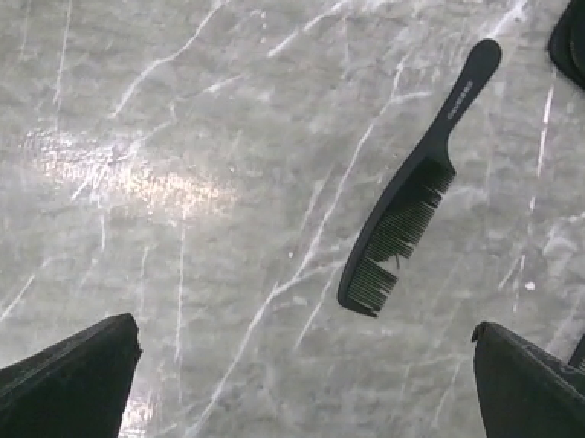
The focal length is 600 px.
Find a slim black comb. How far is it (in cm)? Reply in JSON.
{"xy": [399, 219], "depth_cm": 39.0}
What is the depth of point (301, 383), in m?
0.377
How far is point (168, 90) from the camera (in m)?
0.366
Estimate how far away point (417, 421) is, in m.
0.390
